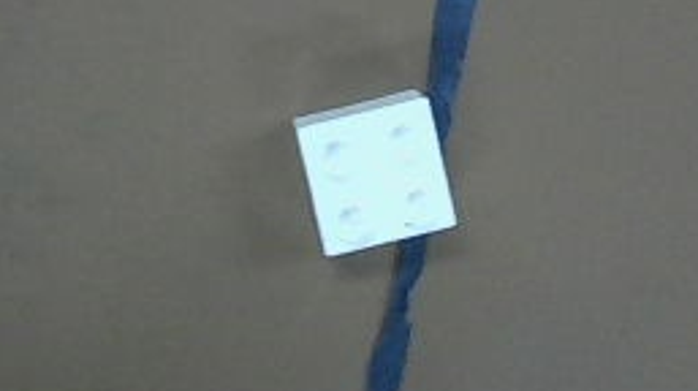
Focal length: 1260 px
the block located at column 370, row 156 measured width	3 cm.
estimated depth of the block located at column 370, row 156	29 cm.
